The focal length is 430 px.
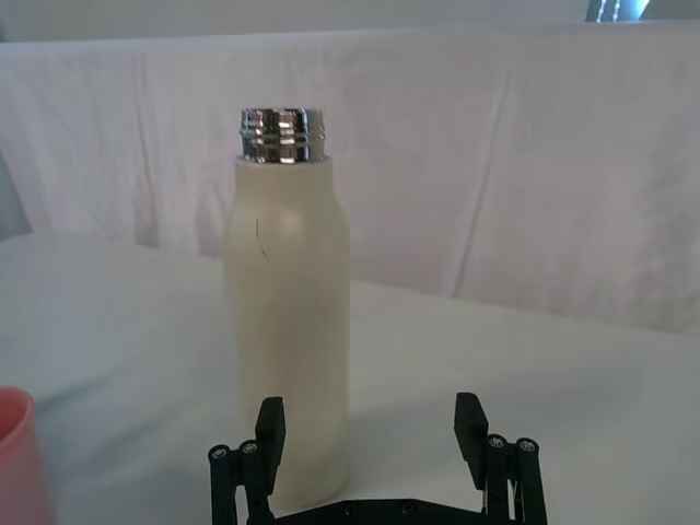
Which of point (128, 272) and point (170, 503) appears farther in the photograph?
point (128, 272)

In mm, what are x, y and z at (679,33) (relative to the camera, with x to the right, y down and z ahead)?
(320, -232, 421)

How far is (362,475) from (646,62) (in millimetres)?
480

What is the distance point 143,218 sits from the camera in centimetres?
74.5

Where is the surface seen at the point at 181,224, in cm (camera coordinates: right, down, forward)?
(-29.1, -7.5, 72.1)

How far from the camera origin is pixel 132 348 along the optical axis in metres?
0.417

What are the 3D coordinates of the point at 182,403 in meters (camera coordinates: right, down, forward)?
(-0.139, 0.108, 0.345)

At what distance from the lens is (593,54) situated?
44.7 centimetres

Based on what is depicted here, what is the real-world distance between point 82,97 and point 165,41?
19.0cm

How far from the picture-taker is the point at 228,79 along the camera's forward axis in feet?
1.973

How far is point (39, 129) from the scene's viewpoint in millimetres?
745

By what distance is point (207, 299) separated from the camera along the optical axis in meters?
0.519

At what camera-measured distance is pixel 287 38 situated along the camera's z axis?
1.844 ft

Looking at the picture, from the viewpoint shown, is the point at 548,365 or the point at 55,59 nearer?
the point at 548,365

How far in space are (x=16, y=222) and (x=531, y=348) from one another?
960 millimetres

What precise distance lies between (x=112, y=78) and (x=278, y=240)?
64.7 centimetres

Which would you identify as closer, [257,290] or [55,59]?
[257,290]

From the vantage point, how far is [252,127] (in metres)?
0.191

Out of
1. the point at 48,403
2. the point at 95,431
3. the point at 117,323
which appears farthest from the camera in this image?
the point at 117,323

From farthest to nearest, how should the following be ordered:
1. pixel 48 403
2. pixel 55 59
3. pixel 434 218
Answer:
pixel 55 59 > pixel 434 218 > pixel 48 403

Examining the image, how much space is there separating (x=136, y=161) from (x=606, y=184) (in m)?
0.686

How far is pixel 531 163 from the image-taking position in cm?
49.8

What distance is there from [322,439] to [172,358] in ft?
0.734
